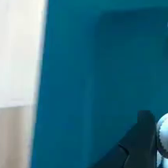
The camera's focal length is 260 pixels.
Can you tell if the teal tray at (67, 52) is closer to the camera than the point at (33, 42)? yep
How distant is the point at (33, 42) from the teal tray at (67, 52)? around 7.9 centimetres
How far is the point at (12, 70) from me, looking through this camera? around 25.1 centimetres
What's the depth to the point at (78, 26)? around 20.2 centimetres
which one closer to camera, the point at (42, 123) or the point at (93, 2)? the point at (42, 123)
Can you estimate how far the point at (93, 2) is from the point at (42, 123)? around 10.9 centimetres
